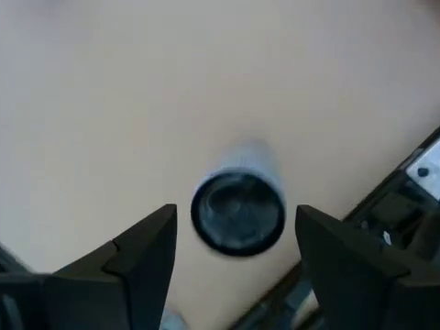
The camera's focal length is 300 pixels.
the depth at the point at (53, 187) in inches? Around 13.1 inches.
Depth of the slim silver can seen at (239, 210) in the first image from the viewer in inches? Around 6.3 inches.
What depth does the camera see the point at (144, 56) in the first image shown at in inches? Around 11.6 inches.
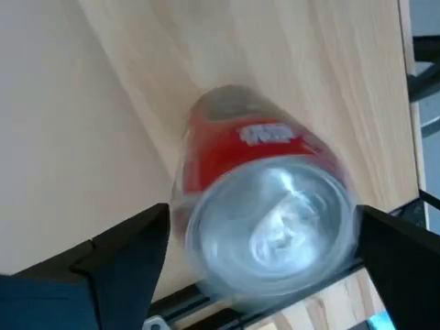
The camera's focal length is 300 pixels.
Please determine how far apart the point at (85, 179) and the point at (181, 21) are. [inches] Around 5.8 inches.
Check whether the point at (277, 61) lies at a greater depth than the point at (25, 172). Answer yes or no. No.
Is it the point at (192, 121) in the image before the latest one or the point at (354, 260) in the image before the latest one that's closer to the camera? The point at (354, 260) in the image before the latest one.
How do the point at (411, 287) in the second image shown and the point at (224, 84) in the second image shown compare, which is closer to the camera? The point at (411, 287) in the second image shown.
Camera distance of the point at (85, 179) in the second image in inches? Around 9.6 inches.
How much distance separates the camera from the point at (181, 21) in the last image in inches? Around 7.0 inches.
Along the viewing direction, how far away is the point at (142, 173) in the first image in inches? Around 12.2 inches.
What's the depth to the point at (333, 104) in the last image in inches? Around 8.4 inches.
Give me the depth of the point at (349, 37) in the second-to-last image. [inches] Around 10.3 inches.
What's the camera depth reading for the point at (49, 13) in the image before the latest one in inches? Around 12.1 inches.
